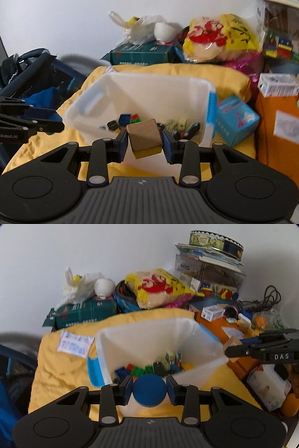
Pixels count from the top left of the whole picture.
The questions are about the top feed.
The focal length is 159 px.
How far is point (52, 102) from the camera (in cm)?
69.5
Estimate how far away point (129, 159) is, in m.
0.298
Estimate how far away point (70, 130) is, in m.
0.429
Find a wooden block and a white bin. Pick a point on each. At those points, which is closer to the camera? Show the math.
Wooden block: at (145, 138), depth ≈ 12.8 cm
White bin: at (198, 89), depth ≈ 32.1 cm
Depths: 12.8 < 32.1
Closer: wooden block
